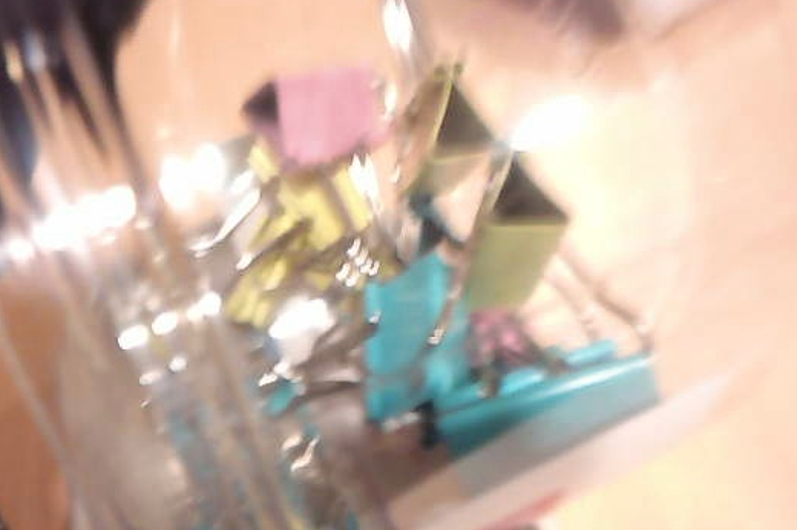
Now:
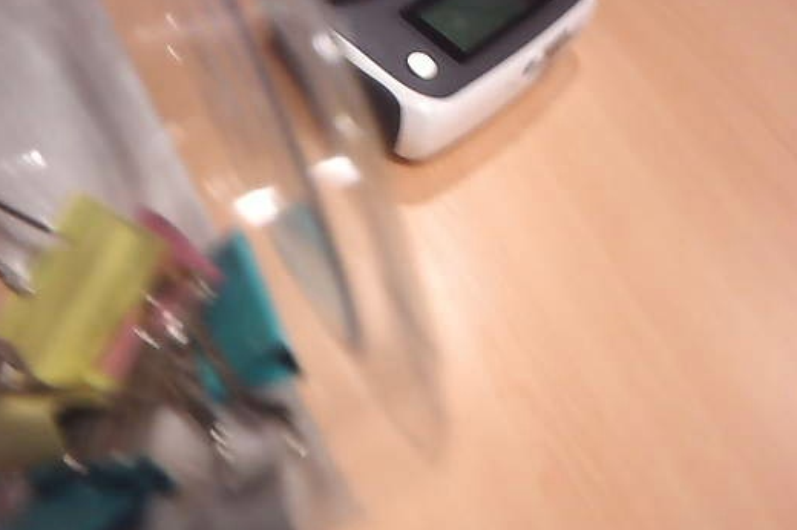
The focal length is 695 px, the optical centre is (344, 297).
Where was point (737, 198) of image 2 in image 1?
out of view
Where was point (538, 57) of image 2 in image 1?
out of view
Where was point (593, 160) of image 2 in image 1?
out of view
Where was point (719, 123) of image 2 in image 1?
out of view
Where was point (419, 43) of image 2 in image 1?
out of view
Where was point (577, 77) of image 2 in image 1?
out of view
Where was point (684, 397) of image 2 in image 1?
out of view
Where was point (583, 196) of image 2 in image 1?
out of view
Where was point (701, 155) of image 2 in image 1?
out of view
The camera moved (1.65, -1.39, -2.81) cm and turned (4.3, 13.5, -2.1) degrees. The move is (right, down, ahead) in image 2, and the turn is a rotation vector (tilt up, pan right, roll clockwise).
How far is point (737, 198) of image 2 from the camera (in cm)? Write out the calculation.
Match in image 1: out of view, so can't triangulate
Depth by eye ≈ 36.3 cm
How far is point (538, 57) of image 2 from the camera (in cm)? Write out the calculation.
Match in image 1: out of view, so can't triangulate
Depth by eye ≈ 37.0 cm
